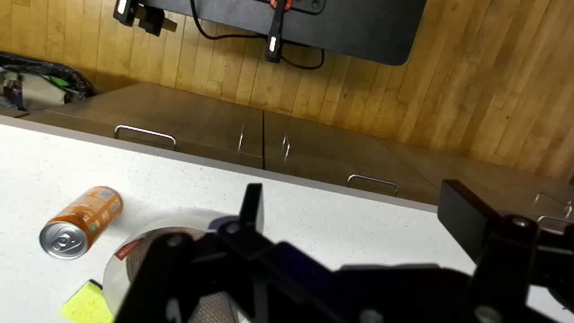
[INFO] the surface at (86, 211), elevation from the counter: 3.0 inches.
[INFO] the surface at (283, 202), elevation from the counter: 0.0 inches.
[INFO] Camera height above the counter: 18.5 inches.
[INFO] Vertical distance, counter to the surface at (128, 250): 3.3 inches.
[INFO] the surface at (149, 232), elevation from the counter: 2.2 inches.
